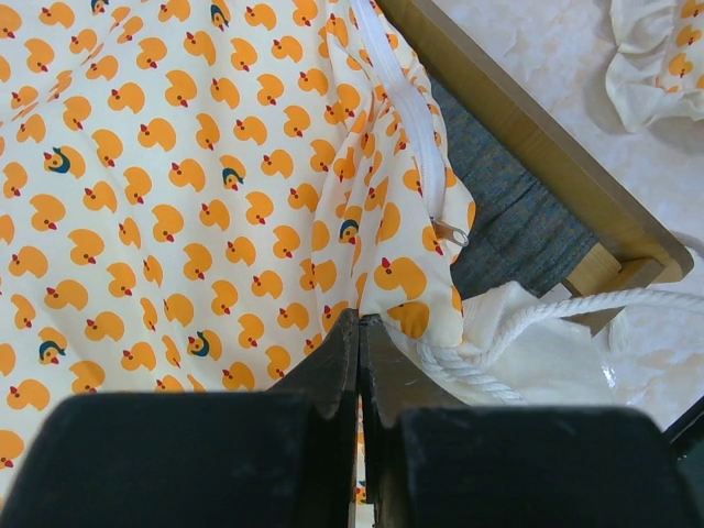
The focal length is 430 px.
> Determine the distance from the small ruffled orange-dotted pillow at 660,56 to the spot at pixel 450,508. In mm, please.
404
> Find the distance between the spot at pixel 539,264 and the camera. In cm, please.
25.9
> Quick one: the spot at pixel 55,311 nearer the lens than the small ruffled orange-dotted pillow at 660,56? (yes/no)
yes
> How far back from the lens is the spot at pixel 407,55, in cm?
22.4
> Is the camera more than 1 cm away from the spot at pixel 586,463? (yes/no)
yes
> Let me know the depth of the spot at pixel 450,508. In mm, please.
29
